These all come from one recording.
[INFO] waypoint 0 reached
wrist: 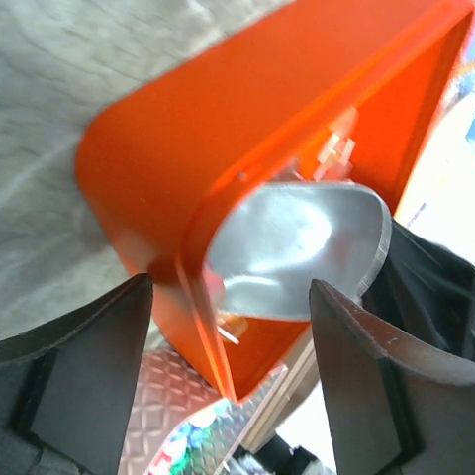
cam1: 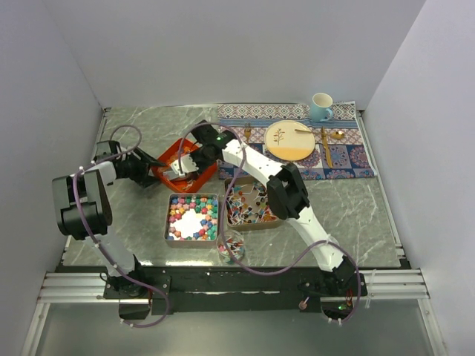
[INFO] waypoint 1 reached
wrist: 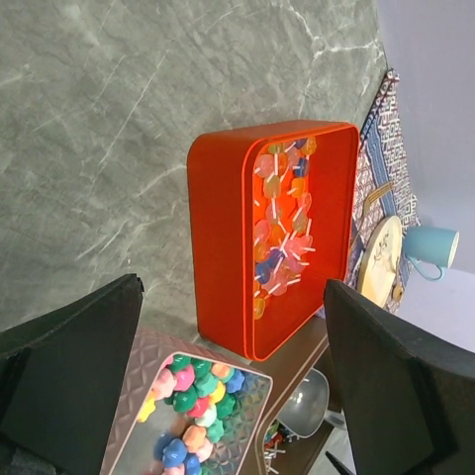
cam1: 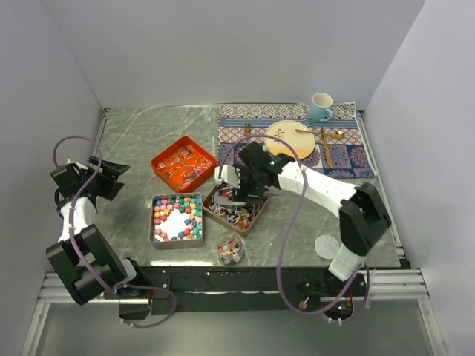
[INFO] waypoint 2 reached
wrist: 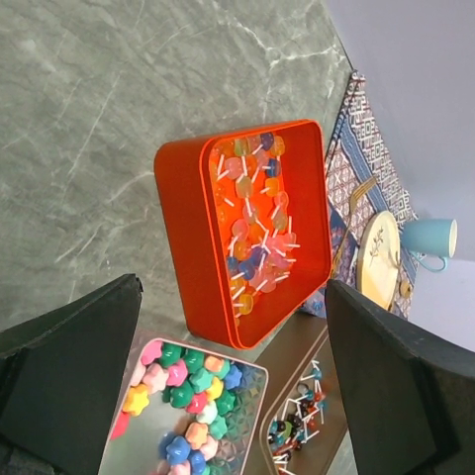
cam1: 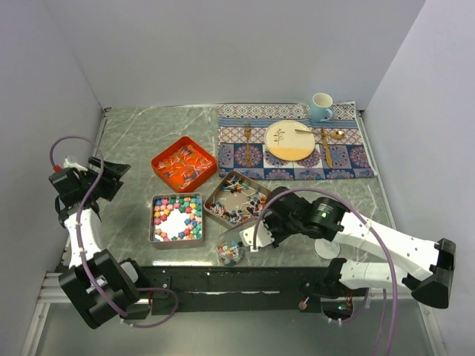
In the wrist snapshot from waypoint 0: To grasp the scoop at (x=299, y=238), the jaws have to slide right.
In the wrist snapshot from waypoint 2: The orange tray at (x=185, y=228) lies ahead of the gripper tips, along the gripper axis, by 12.5 cm.
